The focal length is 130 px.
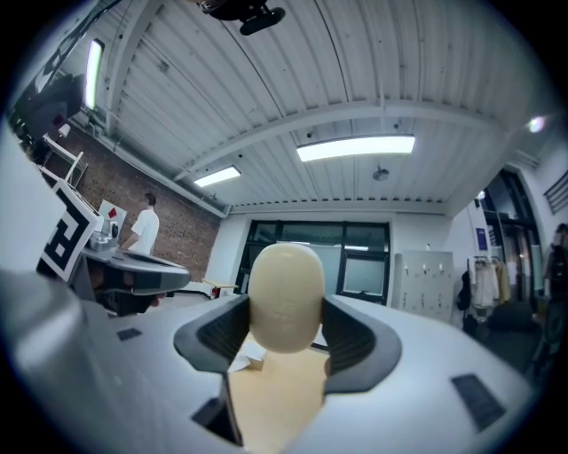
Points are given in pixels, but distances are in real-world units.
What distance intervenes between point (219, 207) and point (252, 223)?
125.6 cm

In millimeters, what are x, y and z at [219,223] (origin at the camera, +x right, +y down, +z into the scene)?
(-2078, -267, 4226)

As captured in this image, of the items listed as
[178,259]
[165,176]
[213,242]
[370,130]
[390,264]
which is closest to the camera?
[370,130]

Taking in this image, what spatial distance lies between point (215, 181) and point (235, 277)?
2.499 metres

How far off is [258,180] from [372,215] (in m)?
2.507

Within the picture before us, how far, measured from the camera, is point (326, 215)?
2975 millimetres

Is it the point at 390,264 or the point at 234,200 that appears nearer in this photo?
the point at 390,264

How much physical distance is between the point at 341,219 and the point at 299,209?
1.009 metres

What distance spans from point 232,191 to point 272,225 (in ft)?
4.684

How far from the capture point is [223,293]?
11.025ft

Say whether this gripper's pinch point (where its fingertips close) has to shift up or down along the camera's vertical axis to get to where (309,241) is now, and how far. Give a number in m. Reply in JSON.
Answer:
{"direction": "down", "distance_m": 0.180}

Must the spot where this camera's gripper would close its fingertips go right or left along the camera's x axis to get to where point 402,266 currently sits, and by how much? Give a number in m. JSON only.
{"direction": "right", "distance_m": 1.976}

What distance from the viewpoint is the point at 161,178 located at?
8.210 ft

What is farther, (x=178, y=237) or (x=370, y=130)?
(x=178, y=237)

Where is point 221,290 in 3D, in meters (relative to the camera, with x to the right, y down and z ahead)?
(-1.697, 1.640, 3.401)

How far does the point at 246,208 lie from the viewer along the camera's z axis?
3888 millimetres

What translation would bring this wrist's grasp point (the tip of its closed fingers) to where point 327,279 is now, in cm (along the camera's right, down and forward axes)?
(96.0, 94.4, 251.4)

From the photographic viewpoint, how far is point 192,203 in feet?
11.301

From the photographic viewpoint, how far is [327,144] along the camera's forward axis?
4.305ft

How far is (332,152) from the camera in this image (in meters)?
1.400

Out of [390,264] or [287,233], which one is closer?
[390,264]

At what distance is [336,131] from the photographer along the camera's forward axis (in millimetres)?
1382

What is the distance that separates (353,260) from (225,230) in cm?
359.9

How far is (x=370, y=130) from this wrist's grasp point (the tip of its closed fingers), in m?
2.007

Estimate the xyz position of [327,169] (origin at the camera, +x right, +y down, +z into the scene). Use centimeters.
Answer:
(74.9, -103.7, 205.5)

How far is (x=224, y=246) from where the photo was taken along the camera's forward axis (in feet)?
12.492

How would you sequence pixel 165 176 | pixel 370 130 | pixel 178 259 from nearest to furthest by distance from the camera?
pixel 370 130 < pixel 165 176 < pixel 178 259
